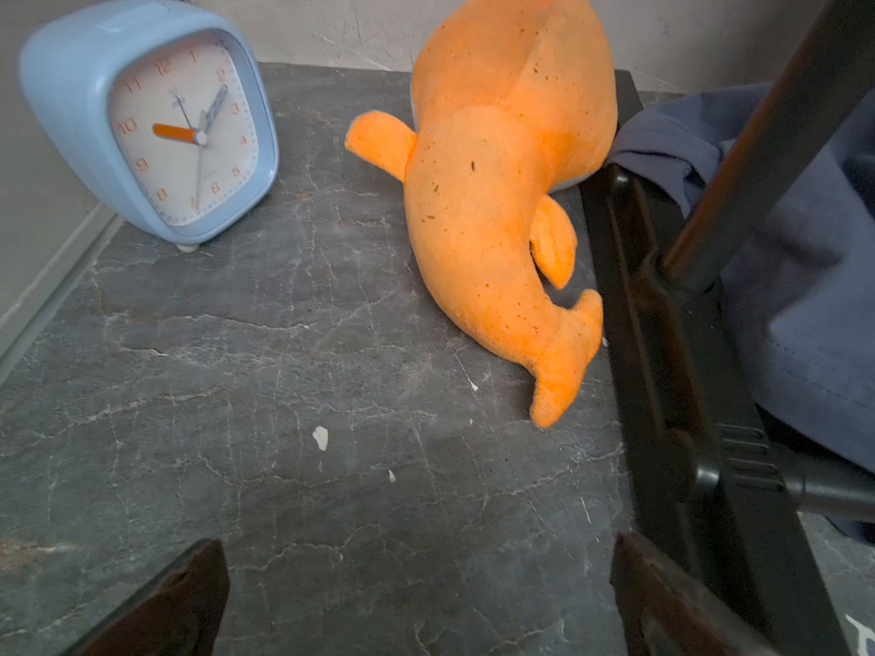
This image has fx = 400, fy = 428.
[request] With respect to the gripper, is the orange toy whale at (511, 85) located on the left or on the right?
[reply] right
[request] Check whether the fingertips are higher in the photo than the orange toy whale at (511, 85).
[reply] no
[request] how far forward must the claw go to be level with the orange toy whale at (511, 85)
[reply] roughly 150 mm
